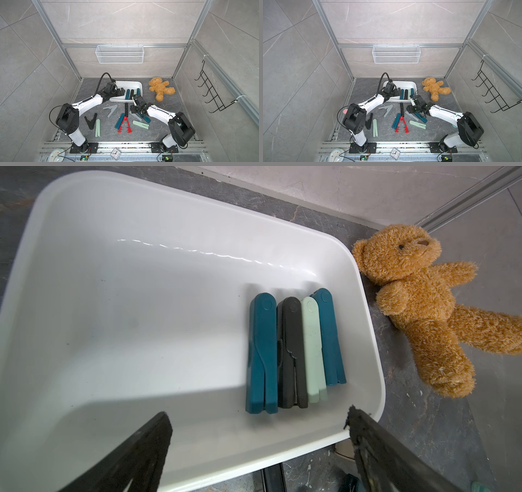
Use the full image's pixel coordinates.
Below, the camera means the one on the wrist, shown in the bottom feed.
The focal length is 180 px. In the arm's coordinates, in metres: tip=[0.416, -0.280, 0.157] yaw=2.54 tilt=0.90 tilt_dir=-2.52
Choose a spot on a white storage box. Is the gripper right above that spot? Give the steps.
White storage box: at (197, 202)
Going straight down, the gripper lands at: (213, 409)
Offset right in the image ≈ -0.048 m
Offset up in the image ≈ 0.189 m
Image right, in the arm's axes = (cos(yaw), sin(yaw)) = (cos(2.54), sin(2.54)) = (-0.824, 0.566)
Image up, in the arm's axes = (-sin(yaw), cos(yaw)) = (-0.566, -0.824)
Move = offset right × image right + offset up × image up = -0.048 × (-0.824, 0.566) + 0.189 × (-0.566, -0.824) = (-0.067, -0.183) m
Target = tip + move = (0.416, -0.280) + (-0.067, -0.183) = (0.349, -0.463) m
Distance to move = √((-0.067)² + (-0.183)²) = 0.195 m
Lined up (within 0.02 m)? 0.195 ≥ 0.02, so no
